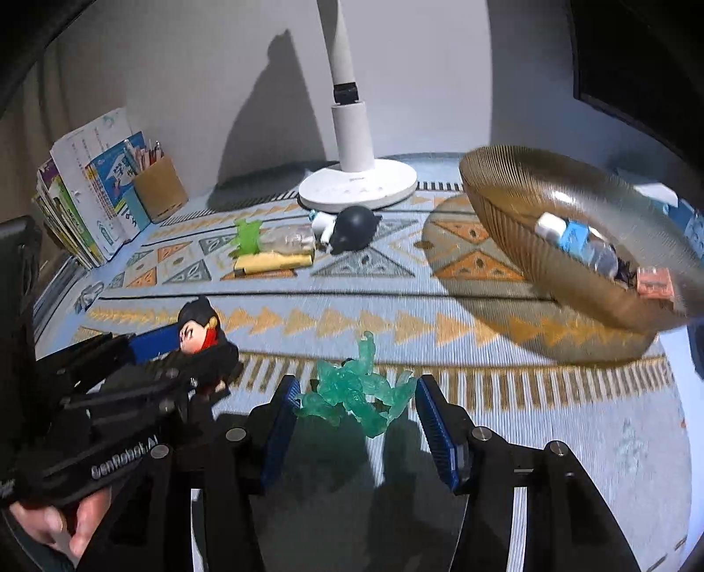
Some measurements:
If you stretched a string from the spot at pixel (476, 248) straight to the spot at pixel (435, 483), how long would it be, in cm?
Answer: 19.3
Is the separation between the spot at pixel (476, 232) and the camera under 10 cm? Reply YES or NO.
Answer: NO
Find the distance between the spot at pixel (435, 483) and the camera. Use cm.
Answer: 11.0
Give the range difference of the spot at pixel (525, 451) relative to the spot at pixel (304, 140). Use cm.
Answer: -31.2
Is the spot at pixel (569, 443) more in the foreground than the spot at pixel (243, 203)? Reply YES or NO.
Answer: YES
